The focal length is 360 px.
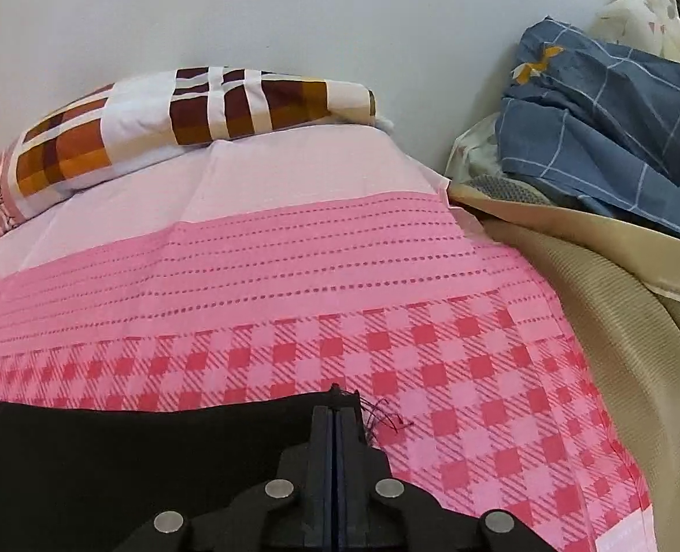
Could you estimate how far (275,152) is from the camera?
0.398 meters

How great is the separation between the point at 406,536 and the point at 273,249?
0.225 meters

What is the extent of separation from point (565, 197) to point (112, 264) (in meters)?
0.461

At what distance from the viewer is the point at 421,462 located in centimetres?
13.9

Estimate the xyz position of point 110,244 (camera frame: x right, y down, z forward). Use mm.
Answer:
(-224, -38, 298)

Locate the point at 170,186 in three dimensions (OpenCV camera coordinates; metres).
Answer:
(-0.193, -0.108, 0.370)

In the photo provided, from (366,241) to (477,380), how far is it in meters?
0.130

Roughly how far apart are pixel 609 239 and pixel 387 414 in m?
0.259

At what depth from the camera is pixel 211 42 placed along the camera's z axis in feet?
1.495

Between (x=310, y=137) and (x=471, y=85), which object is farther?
(x=471, y=85)

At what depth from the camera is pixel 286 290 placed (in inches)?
8.87

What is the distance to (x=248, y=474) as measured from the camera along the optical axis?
0.131 m

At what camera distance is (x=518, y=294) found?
0.938 feet

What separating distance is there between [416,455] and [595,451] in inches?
6.53

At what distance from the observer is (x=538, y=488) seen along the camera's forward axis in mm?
121

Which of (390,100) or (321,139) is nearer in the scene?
(321,139)

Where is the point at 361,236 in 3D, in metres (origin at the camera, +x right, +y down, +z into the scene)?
(0.016, -0.030, 0.264)

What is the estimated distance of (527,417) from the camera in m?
0.147

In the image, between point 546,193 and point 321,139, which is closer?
point 546,193

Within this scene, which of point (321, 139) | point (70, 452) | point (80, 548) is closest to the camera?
point (80, 548)

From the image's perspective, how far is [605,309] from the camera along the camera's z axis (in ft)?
0.791

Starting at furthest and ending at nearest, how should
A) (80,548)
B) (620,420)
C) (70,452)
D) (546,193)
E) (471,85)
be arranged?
(471,85)
(546,193)
(620,420)
(70,452)
(80,548)

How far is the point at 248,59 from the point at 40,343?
0.500m
